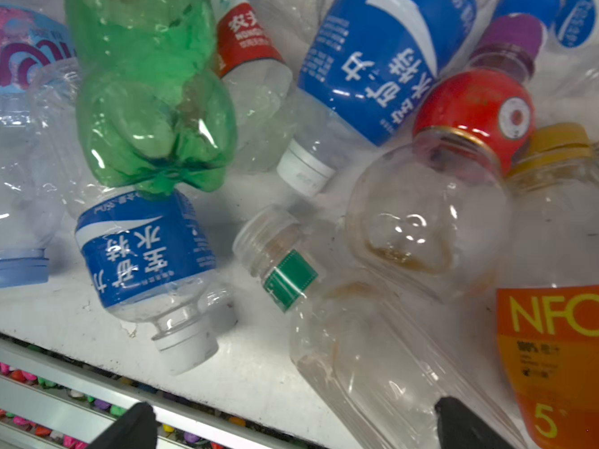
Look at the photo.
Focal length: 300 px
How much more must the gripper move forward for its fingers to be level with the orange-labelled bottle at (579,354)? around 1.4 inches
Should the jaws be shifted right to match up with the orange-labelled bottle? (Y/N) Y
